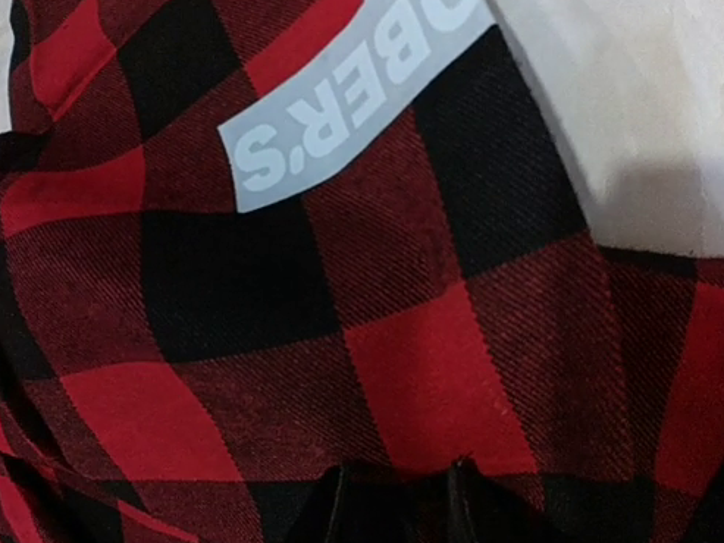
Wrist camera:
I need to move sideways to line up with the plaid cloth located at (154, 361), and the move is 5 centimetres to the left.
